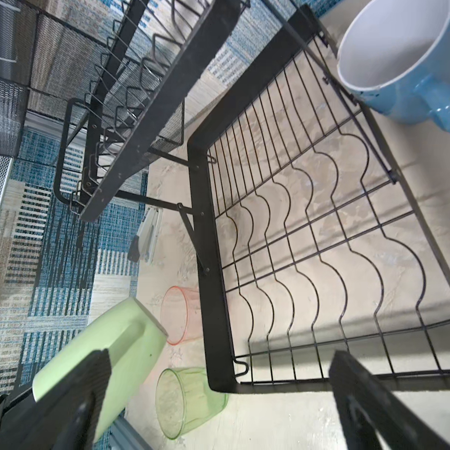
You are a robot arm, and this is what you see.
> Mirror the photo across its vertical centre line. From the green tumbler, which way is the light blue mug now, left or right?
Left
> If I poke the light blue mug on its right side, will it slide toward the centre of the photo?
Yes
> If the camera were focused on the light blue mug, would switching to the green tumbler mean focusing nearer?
No
